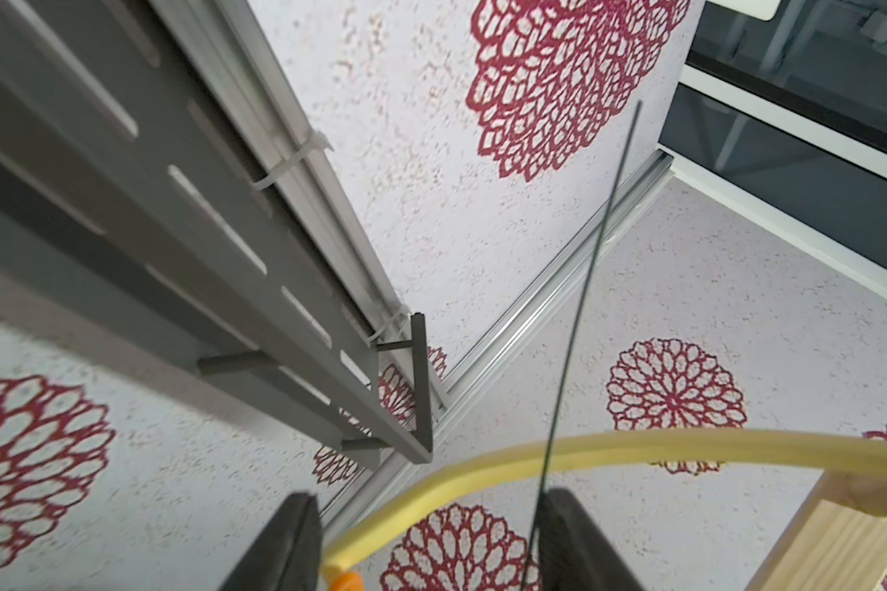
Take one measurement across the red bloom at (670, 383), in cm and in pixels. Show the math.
Physical size ≈ 16.6 cm
Endpoints: (606, 385), (732, 382)
Size in pixels = √((732 − 606)² + (385 − 382)²) = 126 px
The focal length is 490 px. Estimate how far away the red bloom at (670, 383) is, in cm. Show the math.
Distance from the camera = focal length × physical size / size in pixels = 490 × 16.6 / 126 = 64.6 cm
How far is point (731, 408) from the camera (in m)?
0.64
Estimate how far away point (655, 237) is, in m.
0.77
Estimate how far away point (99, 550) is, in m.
0.36
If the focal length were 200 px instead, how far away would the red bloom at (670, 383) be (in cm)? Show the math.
Distance from the camera = focal length × physical size / size in pixels = 200 × 16.6 / 126 = 26.3 cm
